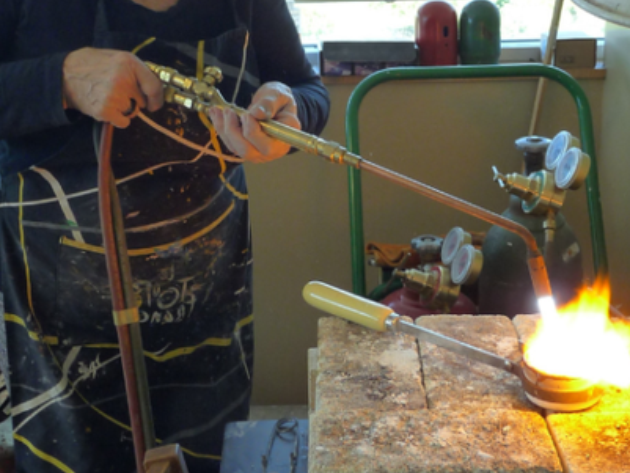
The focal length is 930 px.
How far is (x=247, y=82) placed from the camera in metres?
0.97

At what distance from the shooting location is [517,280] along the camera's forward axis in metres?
1.47

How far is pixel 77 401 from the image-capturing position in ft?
3.26

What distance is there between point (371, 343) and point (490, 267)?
0.67 m

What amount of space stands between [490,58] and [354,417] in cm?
120

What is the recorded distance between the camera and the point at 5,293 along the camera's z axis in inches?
38.7

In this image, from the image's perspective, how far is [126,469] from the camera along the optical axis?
104 centimetres

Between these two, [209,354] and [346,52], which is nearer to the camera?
[209,354]

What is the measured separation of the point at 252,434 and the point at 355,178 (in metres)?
0.75

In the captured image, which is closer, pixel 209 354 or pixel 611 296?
pixel 209 354

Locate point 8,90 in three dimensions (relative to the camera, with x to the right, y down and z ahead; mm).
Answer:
(-268, -128, 805)

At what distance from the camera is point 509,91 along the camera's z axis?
6.24ft

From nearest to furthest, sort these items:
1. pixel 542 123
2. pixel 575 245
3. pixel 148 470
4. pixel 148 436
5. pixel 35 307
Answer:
1. pixel 148 470
2. pixel 148 436
3. pixel 35 307
4. pixel 575 245
5. pixel 542 123

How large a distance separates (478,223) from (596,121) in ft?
1.10

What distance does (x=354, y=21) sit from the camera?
1944 mm

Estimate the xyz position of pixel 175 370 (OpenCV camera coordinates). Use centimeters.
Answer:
(-15, 15, 104)

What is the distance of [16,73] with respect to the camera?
0.80m

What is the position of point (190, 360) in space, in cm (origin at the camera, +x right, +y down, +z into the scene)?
(-14, 14, 105)

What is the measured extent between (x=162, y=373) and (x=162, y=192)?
0.21 m

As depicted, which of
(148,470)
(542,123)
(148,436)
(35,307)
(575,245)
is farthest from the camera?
(542,123)

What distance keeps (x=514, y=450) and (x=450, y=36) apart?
1.21 metres

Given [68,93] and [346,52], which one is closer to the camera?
[68,93]

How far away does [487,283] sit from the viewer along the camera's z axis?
4.91 feet
